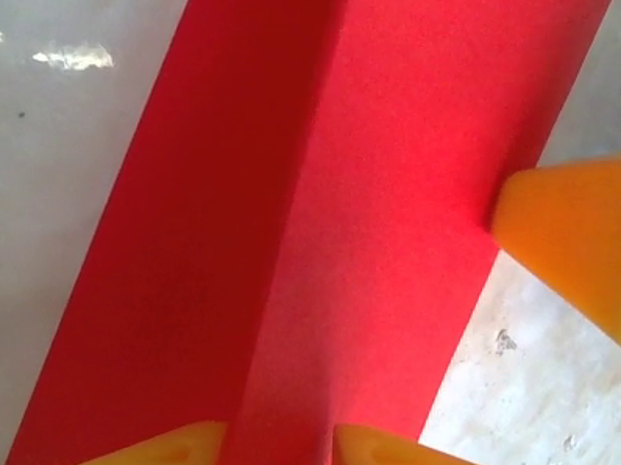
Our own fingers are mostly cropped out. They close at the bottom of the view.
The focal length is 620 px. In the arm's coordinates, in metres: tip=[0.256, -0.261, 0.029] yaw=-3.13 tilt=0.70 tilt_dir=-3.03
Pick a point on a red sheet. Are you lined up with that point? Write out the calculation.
Red sheet: at (266, 294)
Going straight down, the gripper lands at: (283, 452)
Error right in the image ≈ -0.004 m
Error up in the image ≈ 0.030 m
Image right, in the arm's axes = (cos(yaw), sin(yaw)) = (cos(-3.13), sin(-3.13)) = (-1.000, -0.012)
Image up, in the arm's axes = (-sin(yaw), cos(yaw)) = (0.012, -1.000)
Move = error right × image right + error up × image up = -0.004 × (-1.000, -0.012) + 0.030 × (0.012, -1.000) = (0.004, -0.030) m
Target = tip + move = (0.256, -0.261) + (0.004, -0.030) = (0.260, -0.291) m
Distance to move = √(0.004² + (-0.030)²) = 0.030 m
Lined up (within 0.02 m)? 0.030 ≥ 0.02, so no
